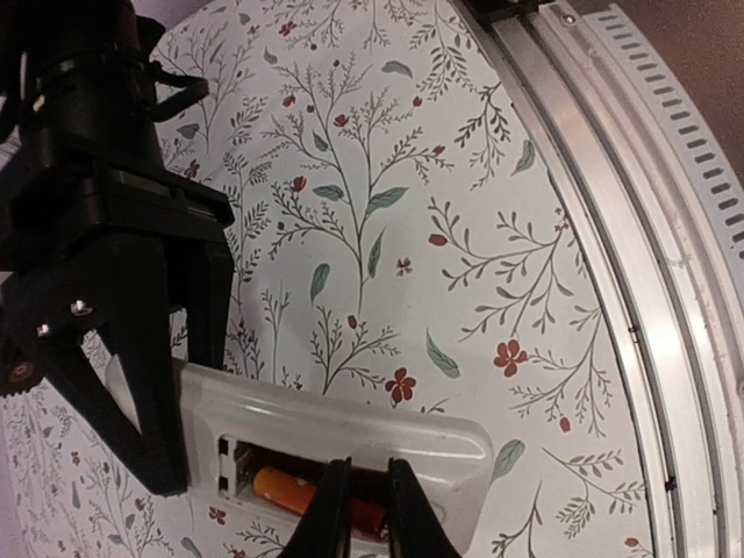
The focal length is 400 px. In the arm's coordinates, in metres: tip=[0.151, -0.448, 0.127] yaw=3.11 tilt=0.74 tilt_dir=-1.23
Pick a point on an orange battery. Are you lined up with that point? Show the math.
Orange battery: at (283, 488)
Where the gripper would land if it went straight down: (372, 476)
Offset right in the picture ≈ -0.027 m
Offset up in the picture ≈ -0.007 m
Picture right, in the arm's axes = (cos(yaw), sin(yaw)) = (cos(3.11), sin(3.11)) = (-1.000, 0.032)
Picture up, in the arm's axes = (-sin(yaw), cos(yaw)) = (-0.032, -1.000)
Move = offset right × picture right + offset up × picture up = -0.027 × (-1.000, 0.032) + (-0.007) × (-0.032, -1.000) = (0.027, 0.006) m
Goal = tip + move = (0.151, -0.448) + (0.027, 0.006) = (0.178, -0.442) m
Length of the move = √(0.027² + 0.006²) = 0.028 m
Lined up (within 0.02 m)? 0.028 ≥ 0.02, so no
